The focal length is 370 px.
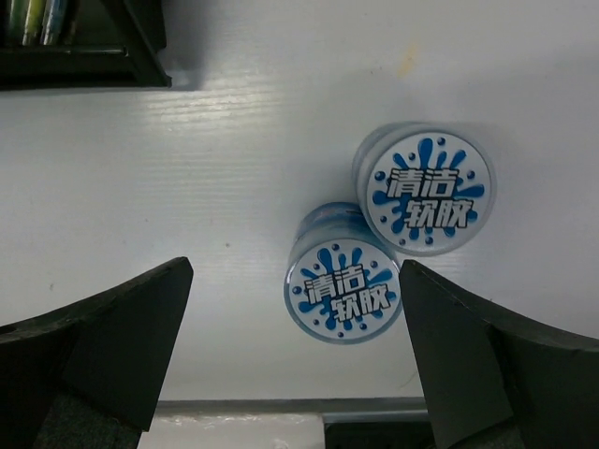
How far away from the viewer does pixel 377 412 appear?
0.975 feet

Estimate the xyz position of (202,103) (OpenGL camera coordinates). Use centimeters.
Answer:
(-6.8, 7.6, -23.5)

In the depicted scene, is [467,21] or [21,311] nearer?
[467,21]

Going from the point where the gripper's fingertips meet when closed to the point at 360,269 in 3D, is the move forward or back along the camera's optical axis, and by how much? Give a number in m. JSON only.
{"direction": "forward", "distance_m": 0.038}

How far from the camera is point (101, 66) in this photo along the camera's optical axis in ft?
0.649

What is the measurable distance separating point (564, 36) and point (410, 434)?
0.299 metres

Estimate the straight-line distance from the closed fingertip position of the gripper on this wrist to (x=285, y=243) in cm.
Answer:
11.1

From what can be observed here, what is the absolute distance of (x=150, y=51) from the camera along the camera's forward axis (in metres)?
0.183

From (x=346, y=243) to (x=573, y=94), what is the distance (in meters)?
0.173

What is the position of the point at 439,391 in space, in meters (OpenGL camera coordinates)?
(0.038, -0.049, -0.106)

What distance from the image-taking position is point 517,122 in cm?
22.9

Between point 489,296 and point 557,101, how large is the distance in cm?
13.7

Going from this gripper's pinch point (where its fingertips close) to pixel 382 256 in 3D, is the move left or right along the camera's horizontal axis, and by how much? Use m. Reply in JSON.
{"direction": "right", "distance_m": 0.043}

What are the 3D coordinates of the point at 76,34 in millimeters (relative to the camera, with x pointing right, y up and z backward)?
(-142, 115, -222)

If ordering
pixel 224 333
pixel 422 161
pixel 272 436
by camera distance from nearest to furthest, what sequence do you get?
1. pixel 422 161
2. pixel 224 333
3. pixel 272 436

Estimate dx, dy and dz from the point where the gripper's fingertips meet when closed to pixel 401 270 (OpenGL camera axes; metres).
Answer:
(0.045, -0.001, -0.004)

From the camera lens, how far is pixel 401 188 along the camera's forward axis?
17.4cm

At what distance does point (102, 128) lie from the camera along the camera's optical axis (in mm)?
244

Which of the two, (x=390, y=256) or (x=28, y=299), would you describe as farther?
(x=28, y=299)

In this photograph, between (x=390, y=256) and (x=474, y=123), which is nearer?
(x=390, y=256)

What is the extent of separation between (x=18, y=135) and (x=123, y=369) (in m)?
0.234

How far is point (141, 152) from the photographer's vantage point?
0.247 m

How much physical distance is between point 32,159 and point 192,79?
12.9 cm

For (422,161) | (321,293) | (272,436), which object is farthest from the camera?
(272,436)

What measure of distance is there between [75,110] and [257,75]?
125 mm

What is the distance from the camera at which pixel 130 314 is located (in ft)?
0.332

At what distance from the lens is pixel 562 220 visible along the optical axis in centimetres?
24.6
